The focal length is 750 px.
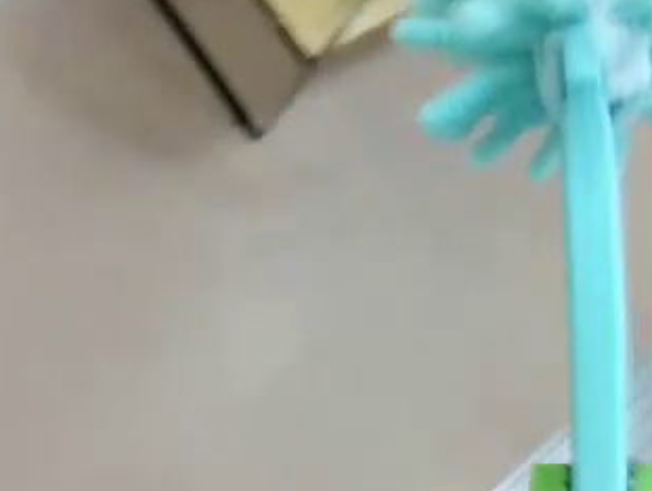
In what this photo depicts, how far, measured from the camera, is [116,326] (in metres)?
0.586

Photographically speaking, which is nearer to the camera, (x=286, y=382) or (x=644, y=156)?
(x=286, y=382)

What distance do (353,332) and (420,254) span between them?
0.101 metres

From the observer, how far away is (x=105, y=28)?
0.634 m

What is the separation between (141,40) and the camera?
0.645m

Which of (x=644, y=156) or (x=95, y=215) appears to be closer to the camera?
(x=95, y=215)

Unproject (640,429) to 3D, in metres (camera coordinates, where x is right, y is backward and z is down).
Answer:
(0.427, -0.939, 0.236)

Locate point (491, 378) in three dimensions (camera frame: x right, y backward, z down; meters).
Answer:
(0.158, -0.696, 0.123)

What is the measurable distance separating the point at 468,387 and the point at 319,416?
15.0 cm

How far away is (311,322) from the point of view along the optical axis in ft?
2.115

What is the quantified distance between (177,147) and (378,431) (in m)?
0.301

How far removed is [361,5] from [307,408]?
328mm

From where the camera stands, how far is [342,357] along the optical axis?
2.126 feet

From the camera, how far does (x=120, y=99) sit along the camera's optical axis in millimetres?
626

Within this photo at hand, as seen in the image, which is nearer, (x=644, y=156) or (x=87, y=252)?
(x=87, y=252)

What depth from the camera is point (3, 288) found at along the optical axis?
1.835 feet

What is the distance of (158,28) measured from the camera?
2.140ft

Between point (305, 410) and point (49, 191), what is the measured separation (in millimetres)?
280

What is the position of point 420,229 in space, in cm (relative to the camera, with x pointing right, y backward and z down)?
(8.8, -70.2, -1.6)

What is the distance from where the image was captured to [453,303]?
0.699 metres

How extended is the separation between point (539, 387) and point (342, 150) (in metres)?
0.297
